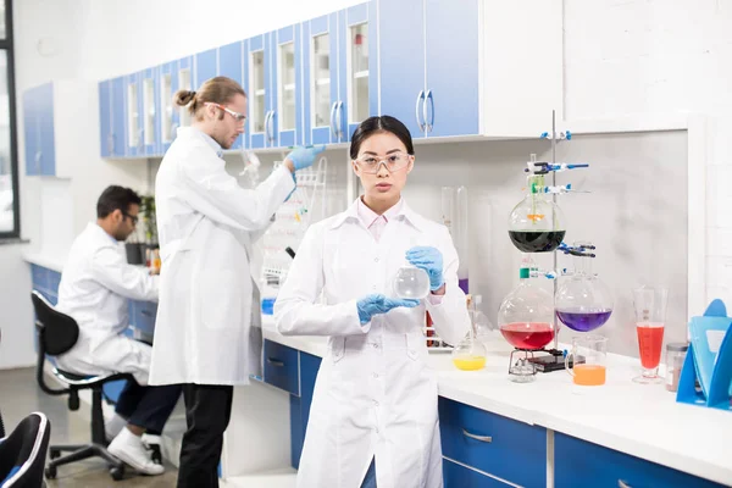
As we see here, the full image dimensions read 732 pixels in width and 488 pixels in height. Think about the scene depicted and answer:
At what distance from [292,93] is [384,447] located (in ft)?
5.93

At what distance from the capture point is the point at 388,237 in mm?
2316

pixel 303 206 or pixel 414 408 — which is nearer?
pixel 414 408

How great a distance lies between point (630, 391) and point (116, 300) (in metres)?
2.58

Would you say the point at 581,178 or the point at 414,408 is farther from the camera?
the point at 581,178

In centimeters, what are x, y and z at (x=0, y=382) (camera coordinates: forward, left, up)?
(602, 251, -95)

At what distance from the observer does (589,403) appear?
2.14m

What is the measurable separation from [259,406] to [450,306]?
1568 mm

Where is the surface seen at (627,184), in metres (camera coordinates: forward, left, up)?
(2.61, -0.78, 0.18)

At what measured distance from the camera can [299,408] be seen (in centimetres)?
336

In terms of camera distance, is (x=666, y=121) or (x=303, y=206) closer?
(x=666, y=121)

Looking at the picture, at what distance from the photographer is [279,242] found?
400cm

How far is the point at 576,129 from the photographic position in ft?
8.93

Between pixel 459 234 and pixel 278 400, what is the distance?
1.07m

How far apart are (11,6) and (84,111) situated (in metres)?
1.31

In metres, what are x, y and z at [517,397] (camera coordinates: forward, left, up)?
(2.21, -0.38, -0.39)

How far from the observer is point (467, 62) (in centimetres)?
262

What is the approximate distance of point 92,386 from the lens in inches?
157

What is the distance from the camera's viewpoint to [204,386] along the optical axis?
3078 millimetres

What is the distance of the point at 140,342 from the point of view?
425cm

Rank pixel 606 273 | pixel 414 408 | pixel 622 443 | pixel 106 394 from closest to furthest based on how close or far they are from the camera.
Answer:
pixel 622 443, pixel 414 408, pixel 606 273, pixel 106 394

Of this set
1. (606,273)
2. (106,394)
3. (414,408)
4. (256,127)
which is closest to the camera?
(414,408)

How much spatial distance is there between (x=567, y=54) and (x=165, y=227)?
1.49 metres
